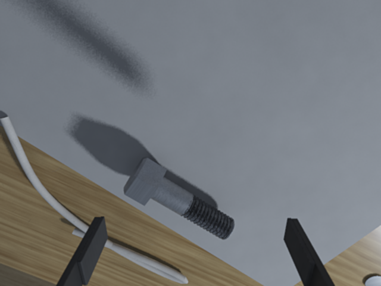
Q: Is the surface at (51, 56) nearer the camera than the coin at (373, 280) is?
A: Yep
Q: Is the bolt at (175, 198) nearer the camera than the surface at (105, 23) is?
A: Nope
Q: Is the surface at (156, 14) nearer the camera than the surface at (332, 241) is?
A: Yep
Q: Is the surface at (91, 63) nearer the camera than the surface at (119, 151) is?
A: Yep
